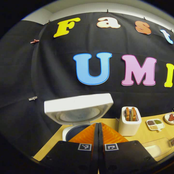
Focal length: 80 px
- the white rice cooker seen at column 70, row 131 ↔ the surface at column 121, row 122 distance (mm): 308
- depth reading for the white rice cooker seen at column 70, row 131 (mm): 333
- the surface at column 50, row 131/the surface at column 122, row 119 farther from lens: surface at column 50, row 131
